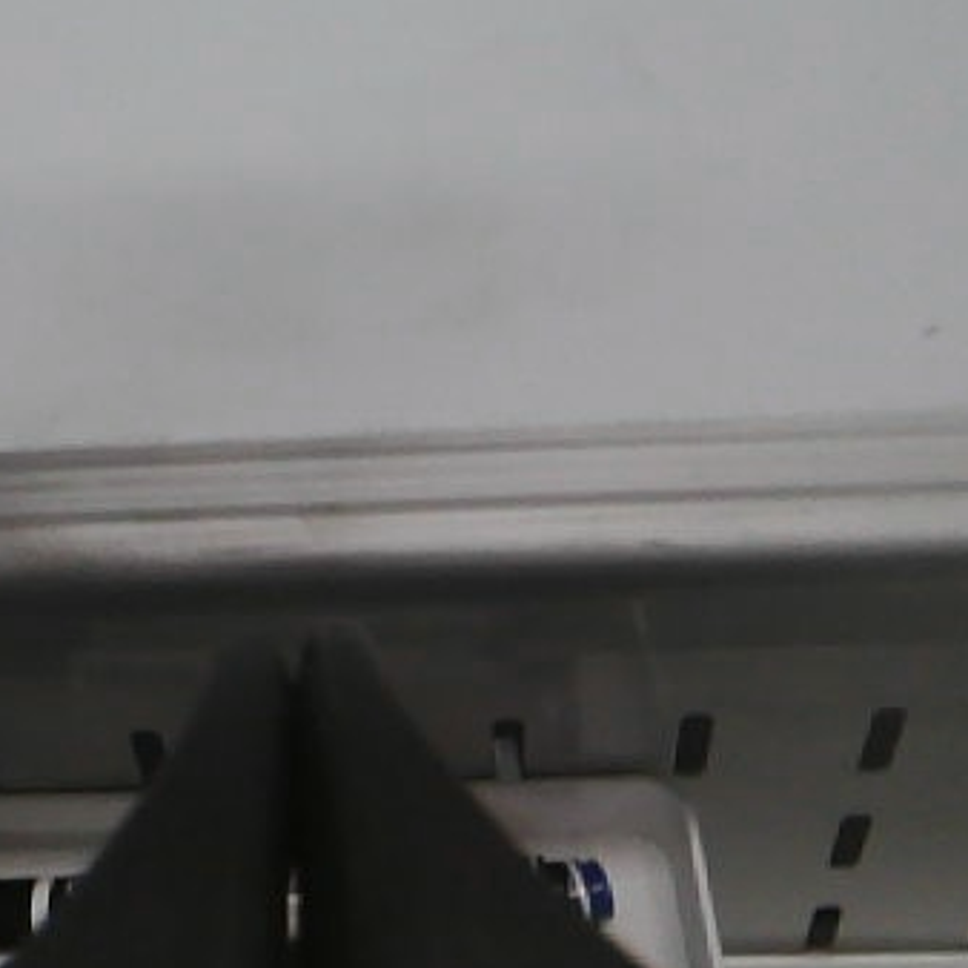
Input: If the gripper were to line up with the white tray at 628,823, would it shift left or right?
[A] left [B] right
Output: B
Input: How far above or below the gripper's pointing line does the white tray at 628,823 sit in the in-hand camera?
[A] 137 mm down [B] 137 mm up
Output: A
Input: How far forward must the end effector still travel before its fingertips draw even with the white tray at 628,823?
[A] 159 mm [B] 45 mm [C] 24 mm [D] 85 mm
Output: A
